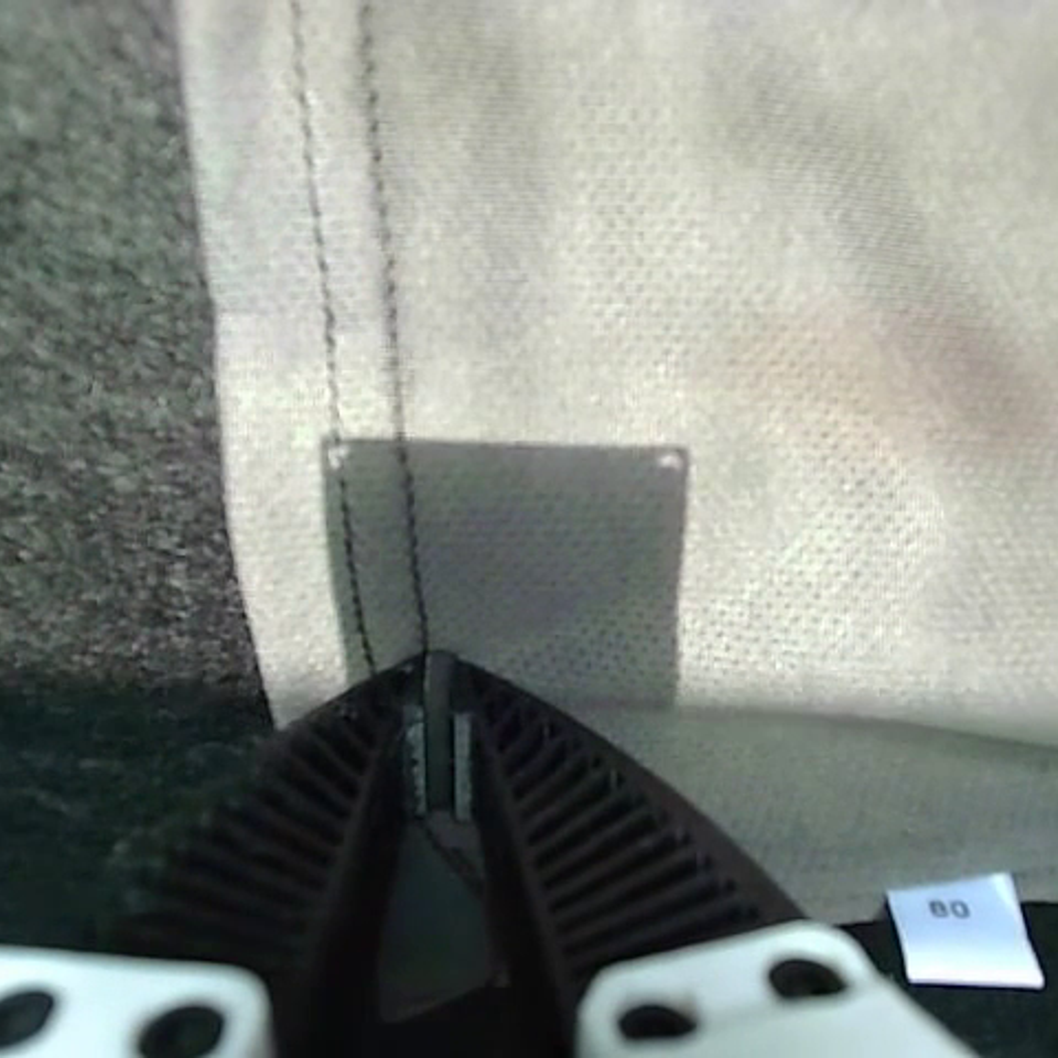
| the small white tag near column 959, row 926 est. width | 1.9 cm |
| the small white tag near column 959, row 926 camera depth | 14.1 cm |
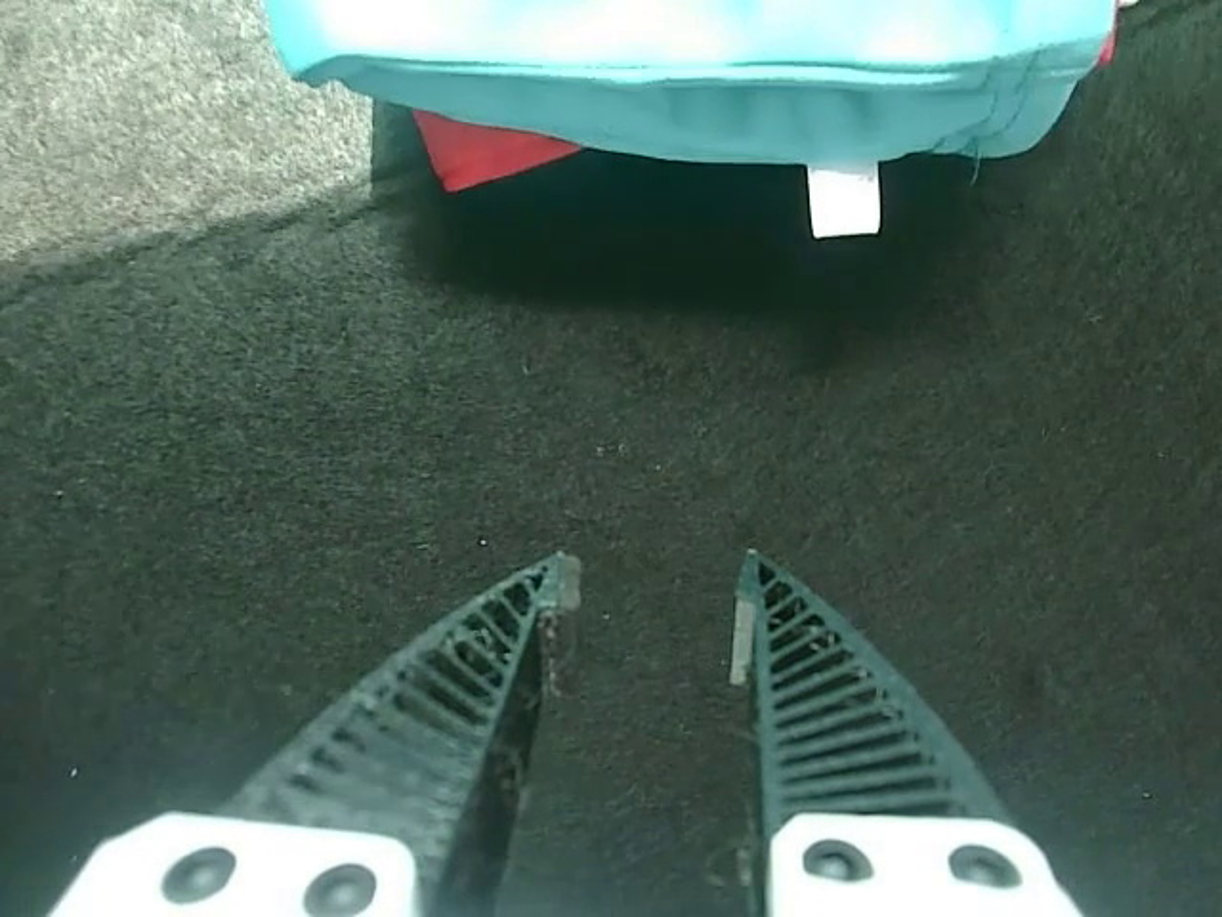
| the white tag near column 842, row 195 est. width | 1.5 cm |
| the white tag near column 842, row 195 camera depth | 18.1 cm |
